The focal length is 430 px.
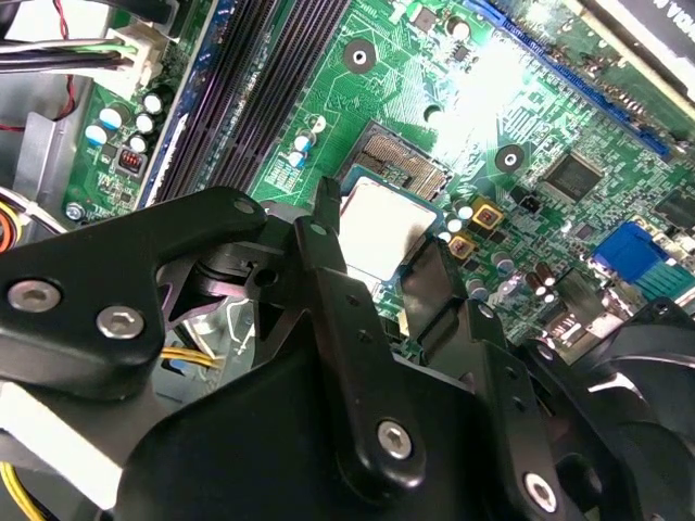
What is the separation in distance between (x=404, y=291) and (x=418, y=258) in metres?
0.01

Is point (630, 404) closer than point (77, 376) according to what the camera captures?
No

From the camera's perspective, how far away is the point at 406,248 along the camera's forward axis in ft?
0.51

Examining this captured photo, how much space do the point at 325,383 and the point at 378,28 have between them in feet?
0.43

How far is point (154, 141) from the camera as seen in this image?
168mm

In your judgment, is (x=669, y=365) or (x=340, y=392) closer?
(x=340, y=392)

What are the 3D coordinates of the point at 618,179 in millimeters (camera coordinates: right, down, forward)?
(119, -34, 187)

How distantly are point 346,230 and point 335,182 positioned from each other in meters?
0.02

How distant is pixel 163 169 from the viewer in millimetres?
159

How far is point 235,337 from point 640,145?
7.80 inches

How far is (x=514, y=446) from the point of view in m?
0.07

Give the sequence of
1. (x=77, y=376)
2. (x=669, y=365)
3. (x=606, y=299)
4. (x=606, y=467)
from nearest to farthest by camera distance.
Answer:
1. (x=77, y=376)
2. (x=606, y=467)
3. (x=669, y=365)
4. (x=606, y=299)

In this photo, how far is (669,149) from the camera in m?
0.17

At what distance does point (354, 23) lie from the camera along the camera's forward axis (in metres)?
0.15

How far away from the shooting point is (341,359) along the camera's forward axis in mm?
72

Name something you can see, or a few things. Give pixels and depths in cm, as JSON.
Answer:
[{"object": "cpu", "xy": [387, 221], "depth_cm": 14.9}, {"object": "exposed socket bed", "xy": [405, 162], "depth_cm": 17.8}]

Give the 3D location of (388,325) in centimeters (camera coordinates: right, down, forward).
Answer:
(2.2, 3.6, 22.9)

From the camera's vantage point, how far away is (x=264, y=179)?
184 mm
